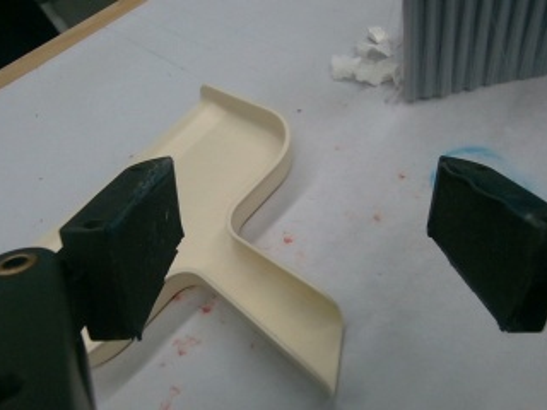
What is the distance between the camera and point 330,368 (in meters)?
0.147

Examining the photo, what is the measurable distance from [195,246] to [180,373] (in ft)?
0.207

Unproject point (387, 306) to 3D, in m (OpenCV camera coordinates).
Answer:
(0.049, 0.044, 0.157)

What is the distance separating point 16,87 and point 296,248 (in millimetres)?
332

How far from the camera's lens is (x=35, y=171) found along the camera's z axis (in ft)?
0.890

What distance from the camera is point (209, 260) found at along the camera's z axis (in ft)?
0.628

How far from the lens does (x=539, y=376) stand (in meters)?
0.130

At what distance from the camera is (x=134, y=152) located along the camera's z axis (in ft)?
0.845

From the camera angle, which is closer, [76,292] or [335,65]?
[76,292]

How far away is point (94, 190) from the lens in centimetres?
24.4

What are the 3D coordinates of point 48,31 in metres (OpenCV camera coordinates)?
(-0.872, -0.674, 1.460)

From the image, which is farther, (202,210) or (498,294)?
(202,210)

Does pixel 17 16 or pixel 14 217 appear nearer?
pixel 14 217

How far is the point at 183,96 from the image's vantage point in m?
0.284

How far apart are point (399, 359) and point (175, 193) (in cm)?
10.7

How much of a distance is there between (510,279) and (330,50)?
0.779ft

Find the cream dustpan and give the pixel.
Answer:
(248,171)

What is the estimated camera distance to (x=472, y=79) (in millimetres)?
214
